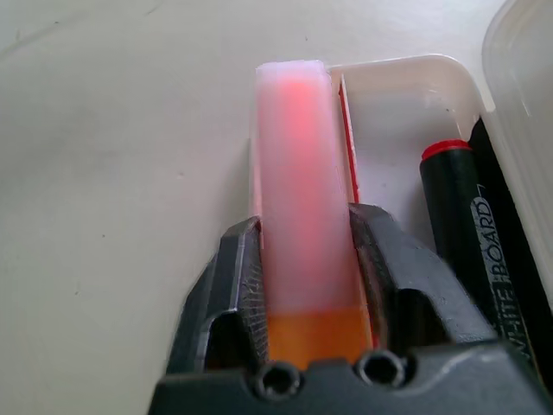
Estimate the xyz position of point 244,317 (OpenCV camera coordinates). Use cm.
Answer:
(-0.5, 2.1, 6.6)

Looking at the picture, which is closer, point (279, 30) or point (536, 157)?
point (536, 157)

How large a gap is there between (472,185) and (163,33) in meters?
0.17

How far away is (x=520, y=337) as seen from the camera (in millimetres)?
88

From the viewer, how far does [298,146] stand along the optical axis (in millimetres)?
106

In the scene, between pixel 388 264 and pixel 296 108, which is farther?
pixel 296 108

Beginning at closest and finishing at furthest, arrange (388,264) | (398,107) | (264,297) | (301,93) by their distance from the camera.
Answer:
(388,264) < (264,297) < (301,93) < (398,107)

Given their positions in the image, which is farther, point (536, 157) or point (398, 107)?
point (398, 107)

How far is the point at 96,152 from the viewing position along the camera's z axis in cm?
15.5

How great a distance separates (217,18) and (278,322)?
0.559 feet

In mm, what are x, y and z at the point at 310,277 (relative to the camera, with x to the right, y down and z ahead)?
(10, 19, 91)

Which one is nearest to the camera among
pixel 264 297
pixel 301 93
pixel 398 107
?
pixel 264 297

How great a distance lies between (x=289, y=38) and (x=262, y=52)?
0.02 m

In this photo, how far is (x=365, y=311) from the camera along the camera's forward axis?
0.287ft

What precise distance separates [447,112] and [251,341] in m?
0.12

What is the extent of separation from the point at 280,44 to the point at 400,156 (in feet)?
0.29

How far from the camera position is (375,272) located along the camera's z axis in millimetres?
70

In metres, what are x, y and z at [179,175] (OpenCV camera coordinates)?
(-0.040, -0.014, 0.146)

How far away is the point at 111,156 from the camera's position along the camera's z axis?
15.3 centimetres

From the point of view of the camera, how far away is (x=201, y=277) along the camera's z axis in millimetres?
76

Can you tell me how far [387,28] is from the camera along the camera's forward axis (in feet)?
0.57

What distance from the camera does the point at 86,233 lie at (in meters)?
0.14

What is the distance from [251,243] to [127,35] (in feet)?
0.53
